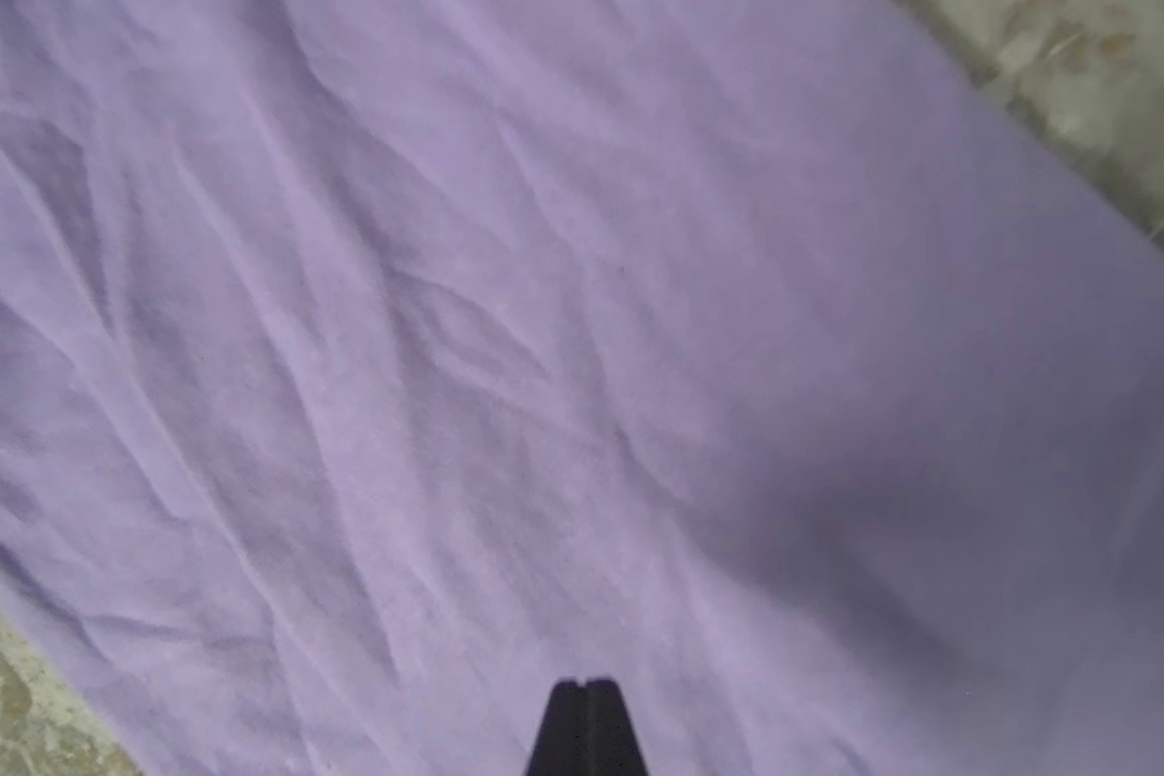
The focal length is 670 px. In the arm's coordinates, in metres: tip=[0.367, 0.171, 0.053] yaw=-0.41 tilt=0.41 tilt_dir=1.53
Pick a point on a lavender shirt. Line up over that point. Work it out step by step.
Lavender shirt: at (493, 275)
Going straight down, the gripper lands at: (628, 589)
Offset right in the image ≈ -0.028 m
Offset up in the image ≈ 0.060 m
Image right, in the arm's axes = (cos(yaw), sin(yaw)) = (cos(-0.41), sin(-0.41)) = (0.917, -0.399)
Image up, in the arm's axes = (-sin(yaw), cos(yaw)) = (0.399, 0.917)
Move = offset right × image right + offset up × image up = -0.028 × (0.917, -0.399) + 0.060 × (0.399, 0.917) = (-0.002, 0.066) m
Target = tip + move = (0.367, 0.171) + (-0.002, 0.066) = (0.365, 0.237) m
Distance to move = √((-0.002)² + 0.066²) = 0.066 m
Lined up before moving (within 0.02 m)? 0.066 ≥ 0.02, so no
